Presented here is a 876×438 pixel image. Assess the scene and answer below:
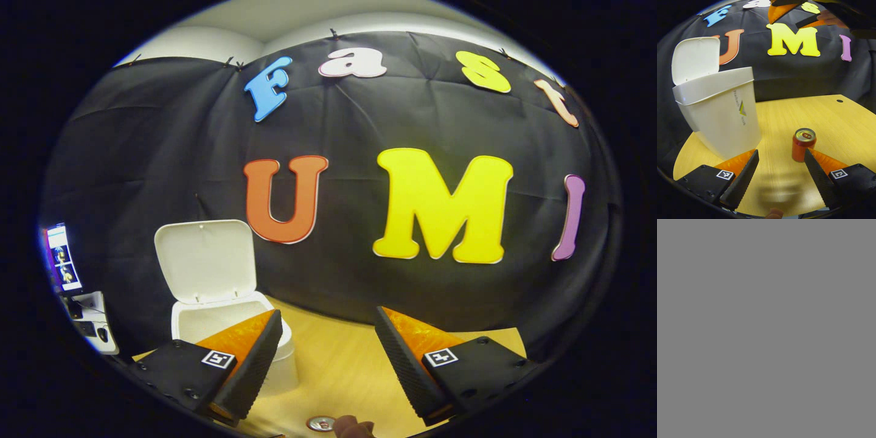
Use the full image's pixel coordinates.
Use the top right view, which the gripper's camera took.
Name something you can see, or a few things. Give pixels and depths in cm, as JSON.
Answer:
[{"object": "table", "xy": [847, 127], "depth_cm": 31.6}, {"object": "white desktop bin", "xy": [722, 118], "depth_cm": 19.0}, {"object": "red pop can", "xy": [802, 145], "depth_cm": 20.2}]

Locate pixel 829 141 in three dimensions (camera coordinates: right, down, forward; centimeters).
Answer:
(22.6, 13.4, 28.4)

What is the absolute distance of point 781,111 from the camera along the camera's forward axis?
55.0 cm

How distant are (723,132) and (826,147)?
0.318m

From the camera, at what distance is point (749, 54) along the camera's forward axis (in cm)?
48.0

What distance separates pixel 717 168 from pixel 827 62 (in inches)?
30.06

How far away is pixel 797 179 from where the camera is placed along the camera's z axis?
0.186m

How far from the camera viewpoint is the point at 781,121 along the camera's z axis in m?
0.460

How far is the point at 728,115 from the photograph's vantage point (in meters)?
0.203

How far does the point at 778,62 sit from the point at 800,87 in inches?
9.45

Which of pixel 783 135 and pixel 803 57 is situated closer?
pixel 783 135

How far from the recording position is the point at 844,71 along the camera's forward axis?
0.519 meters

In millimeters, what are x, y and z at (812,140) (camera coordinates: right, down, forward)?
(102, 81, 196)

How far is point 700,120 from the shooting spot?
0.156 m

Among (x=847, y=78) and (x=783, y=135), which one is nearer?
(x=783, y=135)

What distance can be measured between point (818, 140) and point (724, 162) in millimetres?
320

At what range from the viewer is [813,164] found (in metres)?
0.090
